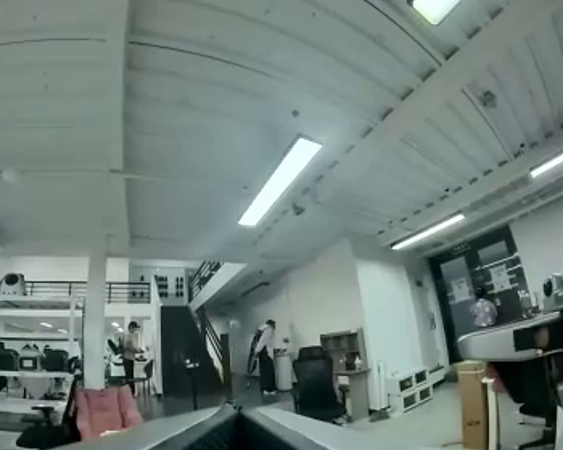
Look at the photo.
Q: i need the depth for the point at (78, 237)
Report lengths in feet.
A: 8.7 feet
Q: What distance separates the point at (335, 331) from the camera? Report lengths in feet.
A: 12.4 feet
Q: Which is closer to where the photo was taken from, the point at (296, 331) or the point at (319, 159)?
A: the point at (319, 159)
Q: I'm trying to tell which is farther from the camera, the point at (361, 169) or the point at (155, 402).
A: the point at (155, 402)
